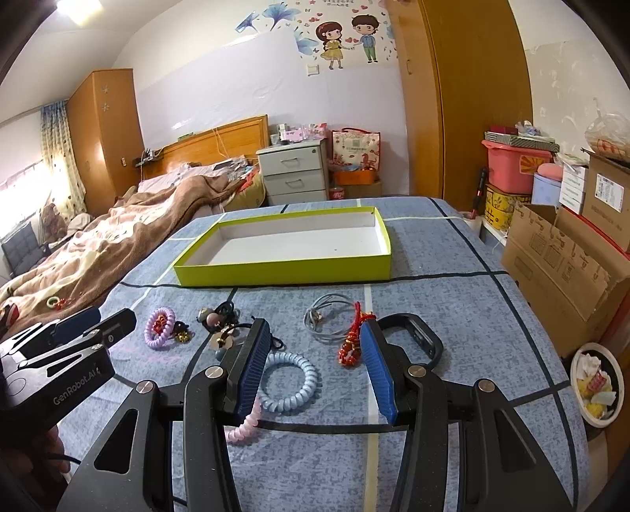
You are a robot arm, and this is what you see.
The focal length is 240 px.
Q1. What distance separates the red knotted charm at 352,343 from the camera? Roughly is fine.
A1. Approximately 18 centimetres.

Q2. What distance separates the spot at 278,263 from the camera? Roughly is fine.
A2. Approximately 26 centimetres.

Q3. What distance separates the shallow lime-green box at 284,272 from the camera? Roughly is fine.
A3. Approximately 27 centimetres.

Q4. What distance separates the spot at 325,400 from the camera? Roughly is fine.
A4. Approximately 15 centimetres.

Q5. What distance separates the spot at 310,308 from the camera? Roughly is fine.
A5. Approximately 22 centimetres.

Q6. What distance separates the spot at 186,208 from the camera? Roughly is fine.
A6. Approximately 83 centimetres.

